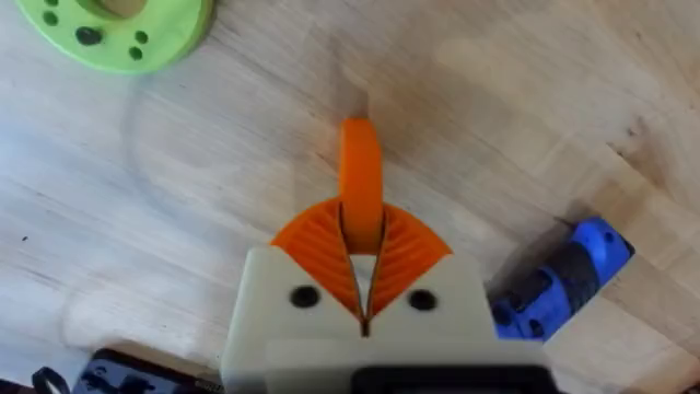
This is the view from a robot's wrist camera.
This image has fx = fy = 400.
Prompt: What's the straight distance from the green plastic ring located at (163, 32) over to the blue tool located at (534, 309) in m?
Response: 0.294

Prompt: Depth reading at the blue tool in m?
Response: 0.291

